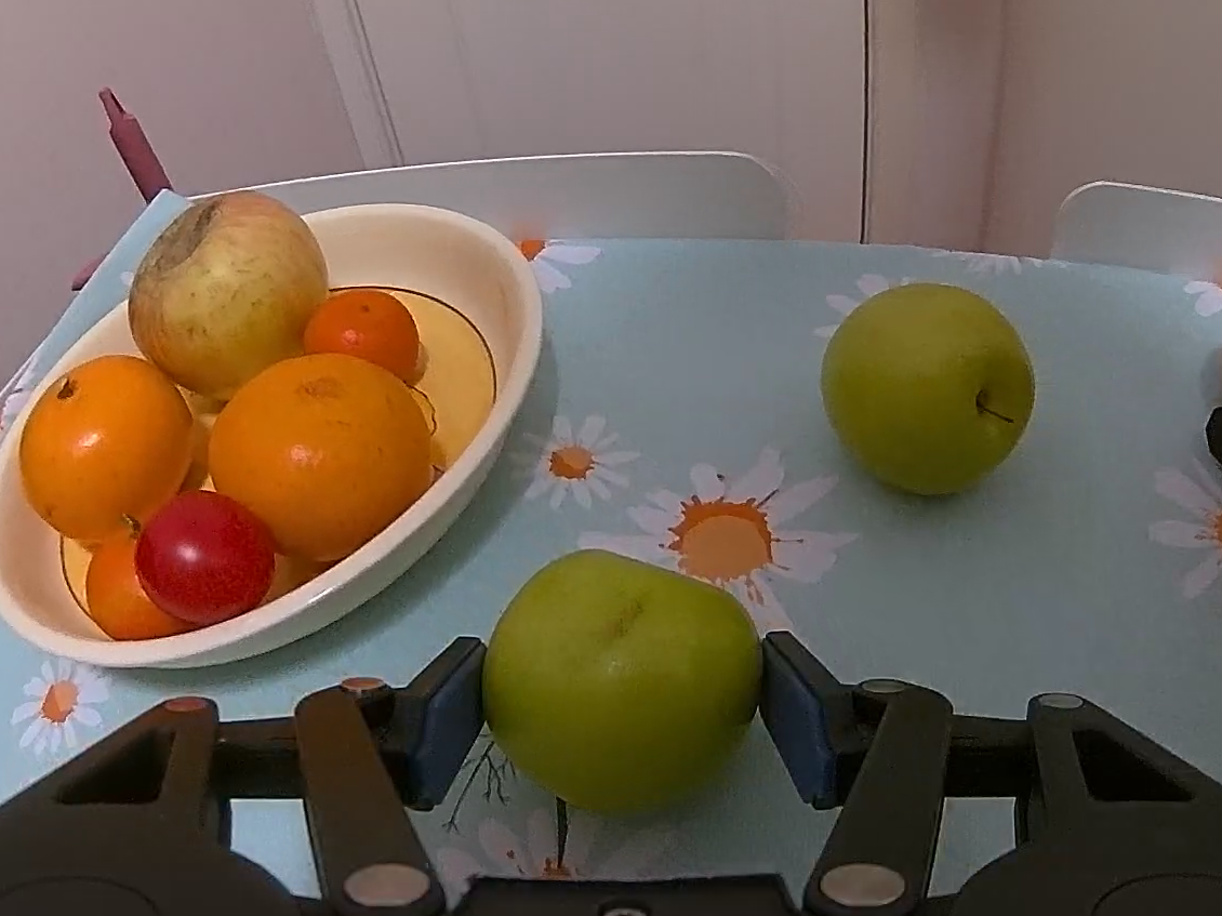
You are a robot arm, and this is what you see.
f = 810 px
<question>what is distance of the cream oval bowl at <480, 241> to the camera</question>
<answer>25.8 centimetres or so.</answer>
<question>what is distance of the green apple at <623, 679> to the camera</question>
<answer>12.3 centimetres or so.</answer>
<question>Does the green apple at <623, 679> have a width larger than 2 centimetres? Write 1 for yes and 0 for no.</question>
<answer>1</answer>
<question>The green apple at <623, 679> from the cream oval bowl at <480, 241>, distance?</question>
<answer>About 18.0 centimetres, straight-line.</answer>
